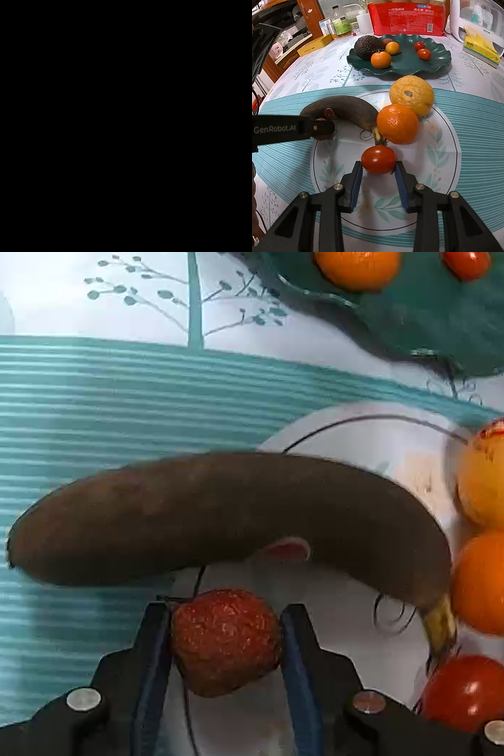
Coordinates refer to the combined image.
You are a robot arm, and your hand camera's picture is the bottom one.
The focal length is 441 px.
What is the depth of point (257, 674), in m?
0.109
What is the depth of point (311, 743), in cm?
7.5
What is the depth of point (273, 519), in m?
0.113
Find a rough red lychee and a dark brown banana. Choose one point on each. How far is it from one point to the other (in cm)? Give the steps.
Rough red lychee: pixel (225, 642), depth ≈ 10.4 cm
Dark brown banana: pixel (221, 517), depth ≈ 11.0 cm
Difference across the image ≈ 3.0 cm
Depth difference = 11.0 - 10.4 = 0.6 cm
Total distance = sqrt(difference across the image^2 + depth difference^2) = sqrt(3.0^2 + 0.6^2) = 3.1 cm
